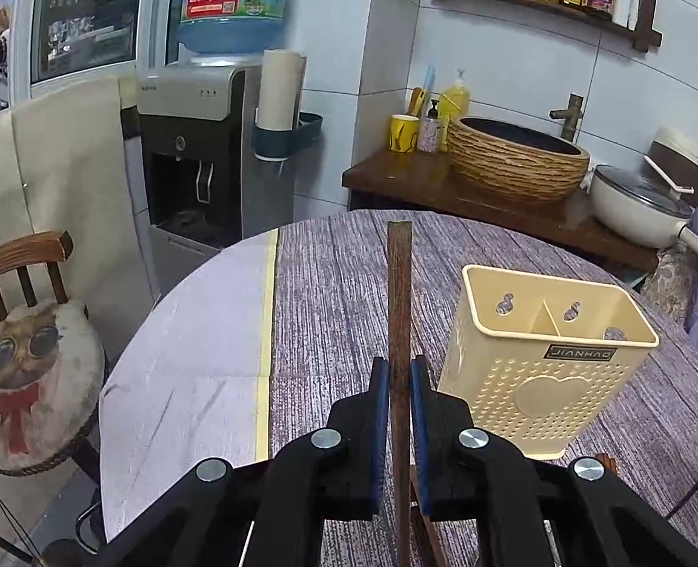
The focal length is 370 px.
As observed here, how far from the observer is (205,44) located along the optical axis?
0.66m

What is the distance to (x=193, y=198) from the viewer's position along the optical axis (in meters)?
0.84

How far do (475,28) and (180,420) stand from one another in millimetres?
1232

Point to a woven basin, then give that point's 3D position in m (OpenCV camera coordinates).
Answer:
(513, 157), at (0.349, -0.273, 0.712)

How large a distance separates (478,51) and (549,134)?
13.89 inches

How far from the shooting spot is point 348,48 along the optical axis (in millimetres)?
756

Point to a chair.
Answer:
(29, 345)

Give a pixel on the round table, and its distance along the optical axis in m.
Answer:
[338, 291], 0.467 m

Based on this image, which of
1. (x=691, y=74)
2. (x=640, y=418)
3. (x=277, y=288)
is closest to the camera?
(x=640, y=418)

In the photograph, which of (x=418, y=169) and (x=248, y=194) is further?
(x=418, y=169)

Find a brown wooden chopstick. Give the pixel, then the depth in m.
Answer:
(398, 291), 0.110 m

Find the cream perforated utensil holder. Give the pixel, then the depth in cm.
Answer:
[543, 369], 20.8 cm

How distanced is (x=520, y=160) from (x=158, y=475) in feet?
2.68

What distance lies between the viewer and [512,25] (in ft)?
2.83

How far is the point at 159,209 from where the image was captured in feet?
2.91

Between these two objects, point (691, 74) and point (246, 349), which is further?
point (691, 74)

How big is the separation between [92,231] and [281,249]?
585mm

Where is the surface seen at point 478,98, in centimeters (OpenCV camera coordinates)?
(40.0, -59.6, 103.4)

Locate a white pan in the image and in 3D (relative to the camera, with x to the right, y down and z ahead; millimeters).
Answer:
(634, 206), at (608, -166, 614)

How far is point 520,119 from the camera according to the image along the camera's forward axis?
3.315 feet

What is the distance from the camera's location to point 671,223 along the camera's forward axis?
576 millimetres

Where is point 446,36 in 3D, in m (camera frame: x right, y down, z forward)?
(0.285, -0.792, 0.966)

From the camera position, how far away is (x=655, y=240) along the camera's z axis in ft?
2.05
